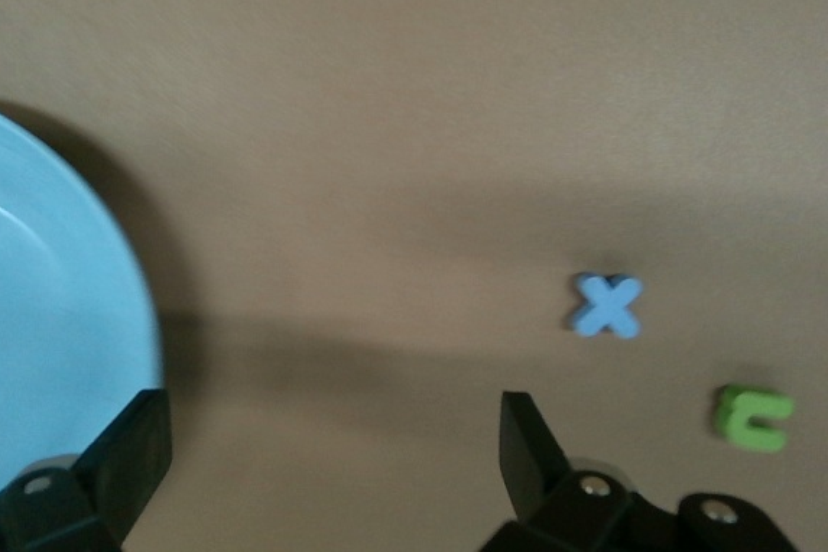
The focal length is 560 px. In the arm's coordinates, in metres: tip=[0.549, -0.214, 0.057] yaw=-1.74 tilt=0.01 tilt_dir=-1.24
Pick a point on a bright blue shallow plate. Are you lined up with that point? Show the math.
Bright blue shallow plate: pixel (29, 324)
Going straight down, the gripper lands at: (344, 351)
Gap right in the picture ≈ -0.124 m
Gap up in the picture ≈ 0.015 m
Picture right, in the arm's axes = (cos(yaw), sin(yaw)) = (cos(-1.74), sin(-1.74)) = (-0.168, -0.986)
Picture up, in the arm's axes = (-sin(yaw), cos(yaw)) = (0.986, -0.168)
Move = gap right × picture right + gap up × picture up = -0.124 × (-0.168, -0.986) + 0.015 × (0.986, -0.168) = (0.036, 0.120) m
Goal = tip + move = (0.549, -0.214) + (0.036, 0.120) = (0.585, -0.094) m
Length of the move = √(0.036² + 0.120²) = 0.125 m
Lined up (within 0.02 m)? 0.125 ≥ 0.02, so no
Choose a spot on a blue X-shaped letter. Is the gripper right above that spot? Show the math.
Blue X-shaped letter: pixel (607, 298)
Going straight down, the gripper lands at: (344, 351)
Gap right in the picture ≈ 0.104 m
Gap up in the picture ≈ 0.022 m
Picture right, in the arm's axes = (cos(yaw), sin(yaw)) = (cos(-1.74), sin(-1.74)) = (-0.168, -0.986)
Picture up, in the arm's axes = (-sin(yaw), cos(yaw)) = (0.986, -0.168)
Move = gap right × picture right + gap up × picture up = 0.104 × (-0.168, -0.986) + 0.022 × (0.986, -0.168) = (0.004, -0.106) m
Goal = tip + move = (0.549, -0.214) + (0.004, -0.106) = (0.553, -0.320) m
Length of the move = √(0.004² + (-0.106)²) = 0.106 m
Lined up (within 0.02 m)? 0.106 ≥ 0.02, so no
